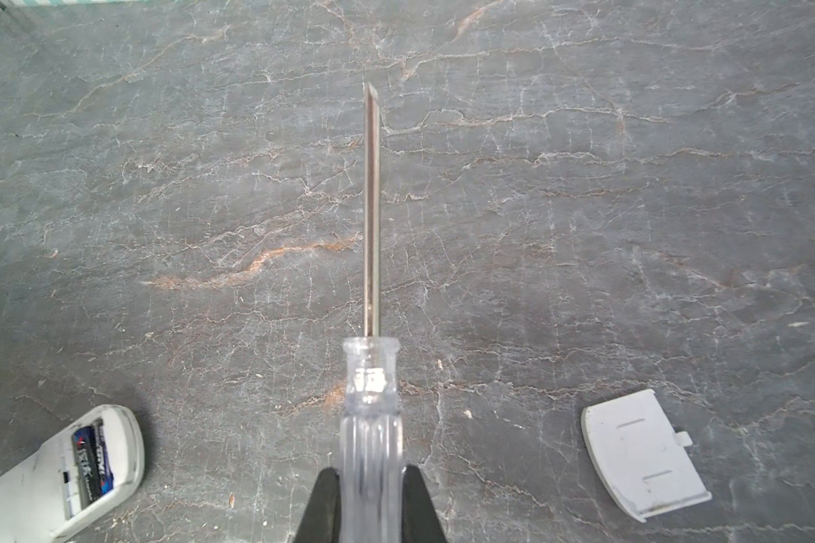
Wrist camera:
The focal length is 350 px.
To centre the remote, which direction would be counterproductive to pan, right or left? right
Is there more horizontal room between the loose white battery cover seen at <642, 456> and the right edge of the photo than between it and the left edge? no
